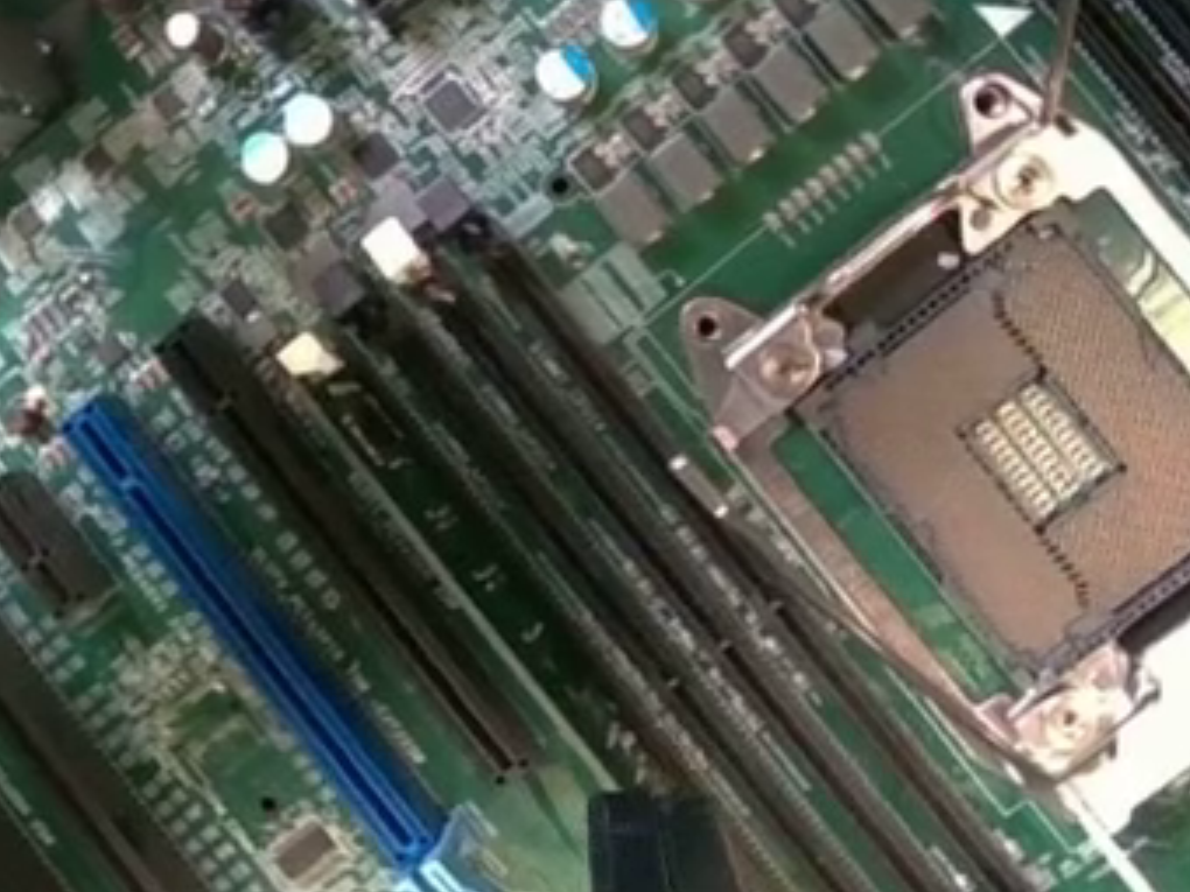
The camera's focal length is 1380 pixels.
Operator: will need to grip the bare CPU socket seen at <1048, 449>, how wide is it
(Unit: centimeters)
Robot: 4.9 cm wide.
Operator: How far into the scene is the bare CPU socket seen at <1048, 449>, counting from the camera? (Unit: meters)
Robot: Looks like 0.216 m.
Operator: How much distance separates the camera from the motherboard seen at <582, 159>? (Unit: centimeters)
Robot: 22.3 cm, roughly.
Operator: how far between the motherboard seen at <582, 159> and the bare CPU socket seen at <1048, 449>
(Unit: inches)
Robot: ~3.4 in
